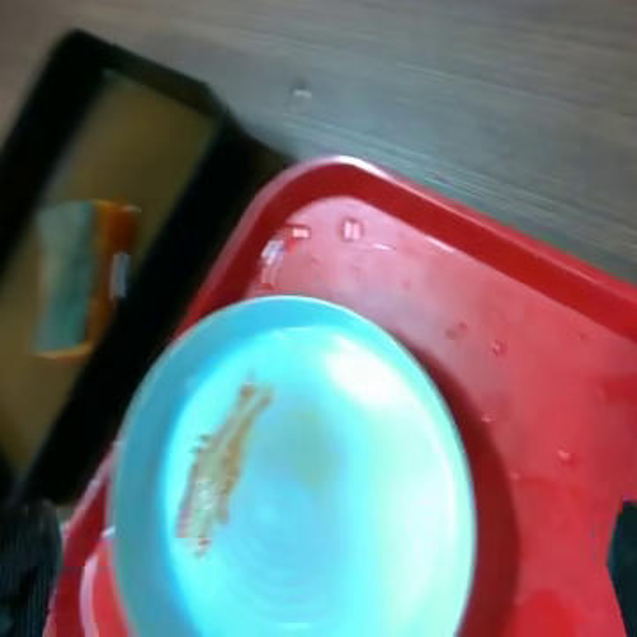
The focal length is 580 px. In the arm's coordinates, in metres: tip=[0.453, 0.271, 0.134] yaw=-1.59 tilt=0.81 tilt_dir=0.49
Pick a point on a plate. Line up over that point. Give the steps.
Plate: at (294, 522)
Spot straight below the gripper: (505, 493)
Gap right in the image ≈ -0.093 m
Gap up in the image ≈ -0.015 m
Image right, in the arm's axes = (cos(yaw), sin(yaw)) = (cos(-1.59), sin(-1.59)) = (-0.019, -1.000)
Image up, in the arm's axes = (-sin(yaw), cos(yaw)) = (1.000, -0.019)
Move = gap right × image right + gap up × image up = -0.093 × (-0.019, -1.000) + (-0.015) × (1.000, -0.019) = (-0.013, 0.093) m
Goal = tip + move = (0.453, 0.271) + (-0.013, 0.093) = (0.440, 0.364) m
Length of the move = √((-0.013)² + 0.093²) = 0.094 m
Lined up before the move (within 0.02 m)? 0.094 ≥ 0.02, so no
